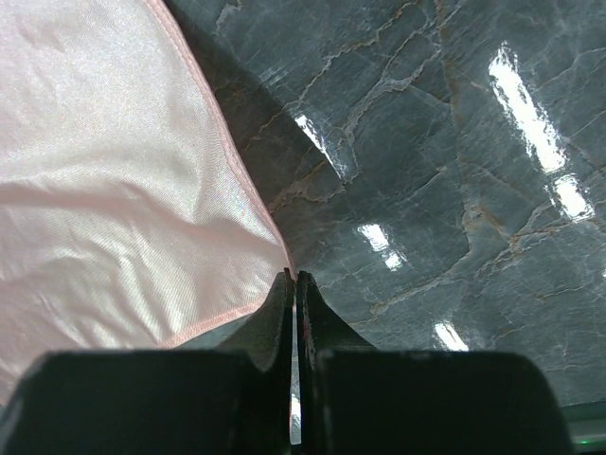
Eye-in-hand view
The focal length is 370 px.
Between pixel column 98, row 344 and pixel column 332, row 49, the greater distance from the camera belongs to pixel column 98, row 344.
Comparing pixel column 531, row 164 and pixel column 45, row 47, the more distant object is pixel column 45, row 47.
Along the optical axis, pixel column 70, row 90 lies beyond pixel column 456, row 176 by 0.034 metres.
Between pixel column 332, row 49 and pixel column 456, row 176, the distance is 0.066 metres.
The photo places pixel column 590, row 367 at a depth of 0.160 metres.
